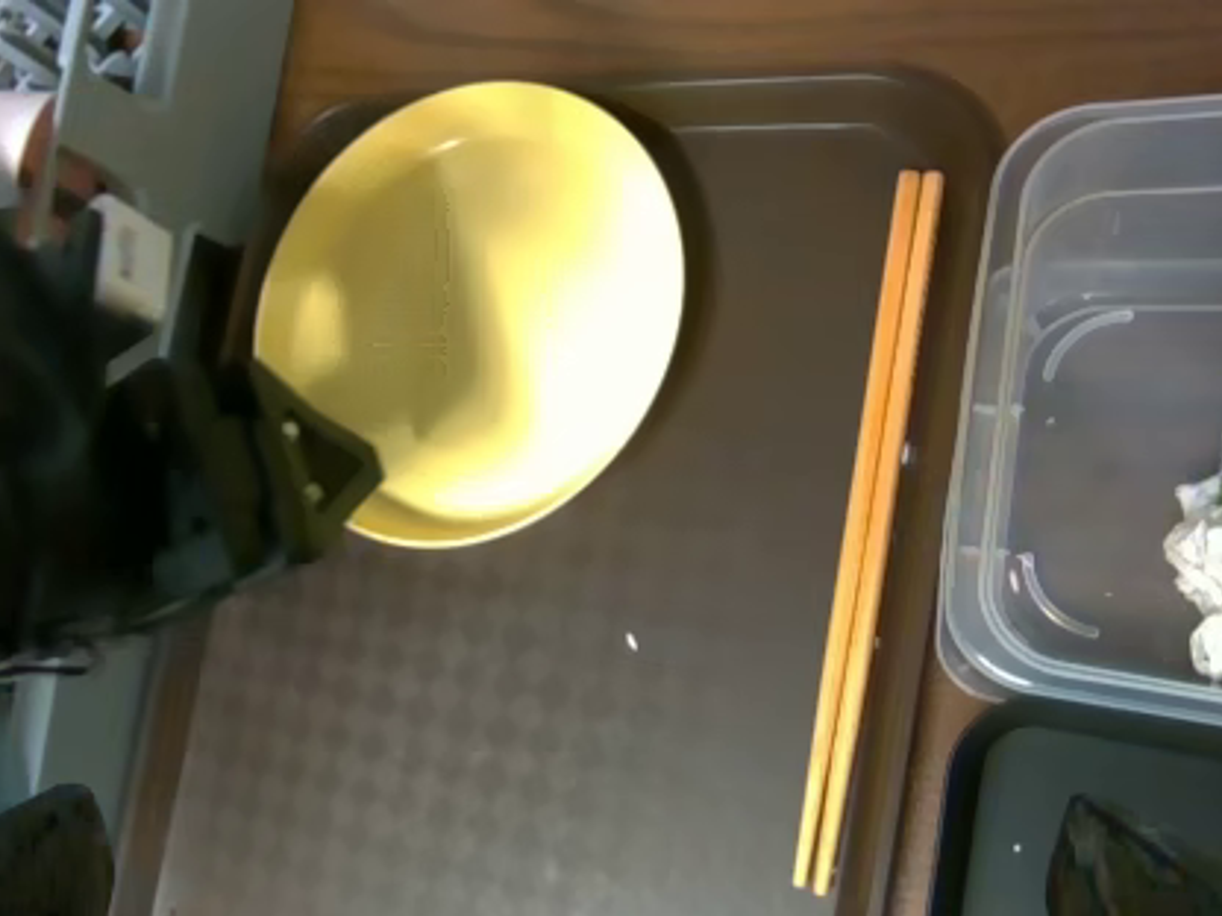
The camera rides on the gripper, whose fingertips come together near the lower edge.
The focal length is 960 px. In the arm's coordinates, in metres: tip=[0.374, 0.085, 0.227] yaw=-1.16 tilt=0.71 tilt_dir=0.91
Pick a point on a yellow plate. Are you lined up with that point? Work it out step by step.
Yellow plate: pixel (468, 318)
Spot straight below the gripper: (843, 755)
Error right in the picture ≈ -0.139 m
Error up in the picture ≈ 0.166 m
Picture right, in the arm's axes = (cos(yaw), sin(yaw)) = (cos(-1.16), sin(-1.16)) = (0.399, -0.917)
Picture up, in the arm's axes = (-sin(yaw), cos(yaw)) = (0.917, 0.399)
Move = error right × picture right + error up × picture up = -0.139 × (0.399, -0.917) + 0.166 × (0.917, 0.399) = (0.097, 0.194) m
Goal = tip + move = (0.374, 0.085) + (0.097, 0.194) = (0.471, 0.279) m
Distance to move = √(0.097² + 0.194²) = 0.217 m
Lined up (within 0.02 m)? 0.217 ≥ 0.02, so no
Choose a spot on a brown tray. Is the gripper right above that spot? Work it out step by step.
Brown tray: pixel (462, 826)
Spot straight below the gripper: (843, 755)
Error right in the picture ≈ -0.137 m
Error up in the picture ≈ -0.030 m
Picture right, in the arm's axes = (cos(yaw), sin(yaw)) = (cos(-1.16), sin(-1.16)) = (0.399, -0.917)
Picture up, in the arm's axes = (-sin(yaw), cos(yaw)) = (0.917, 0.399)
Move = error right × picture right + error up × picture up = -0.137 × (0.399, -0.917) + (-0.030) × (0.917, 0.399) = (-0.082, 0.114) m
Goal = tip + move = (0.374, 0.085) + (-0.082, 0.114) = (0.292, 0.199) m
Distance to move = √((-0.082)² + 0.114²) = 0.140 m
Lined up (within 0.02 m)? 0.140 ≥ 0.02, so no
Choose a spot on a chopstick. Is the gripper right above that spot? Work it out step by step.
Chopstick: pixel (906, 280)
Spot straight below the gripper: (843, 755)
Error right in the picture ≈ 0.027 m
Error up in the picture ≈ 0.154 m
Picture right, in the arm's axes = (cos(yaw), sin(yaw)) = (cos(-1.16), sin(-1.16)) = (0.399, -0.917)
Picture up, in the arm's axes = (-sin(yaw), cos(yaw)) = (0.917, 0.399)
Move = error right × picture right + error up × picture up = 0.027 × (0.399, -0.917) + 0.154 × (0.917, 0.399) = (0.152, 0.037) m
Goal = tip + move = (0.374, 0.085) + (0.152, 0.037) = (0.526, 0.122) m
Distance to move = √(0.152² + 0.037²) = 0.156 m
Lined up (within 0.02 m)? 0.156 ≥ 0.02, so no
